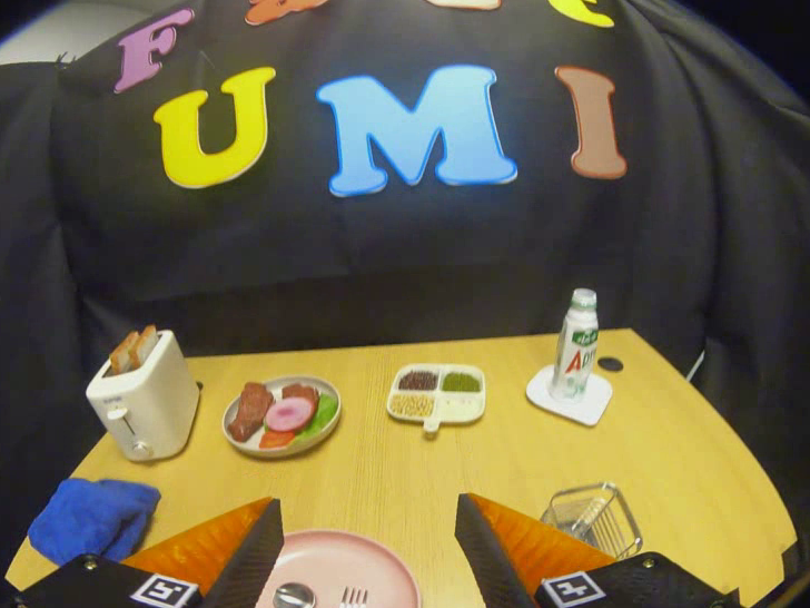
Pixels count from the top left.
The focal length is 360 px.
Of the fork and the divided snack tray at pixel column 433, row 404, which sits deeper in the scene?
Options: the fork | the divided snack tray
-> the divided snack tray
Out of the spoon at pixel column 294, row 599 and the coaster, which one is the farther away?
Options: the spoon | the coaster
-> the coaster
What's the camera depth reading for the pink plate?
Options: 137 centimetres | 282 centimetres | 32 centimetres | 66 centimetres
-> 32 centimetres
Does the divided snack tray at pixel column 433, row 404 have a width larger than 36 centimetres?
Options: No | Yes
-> No
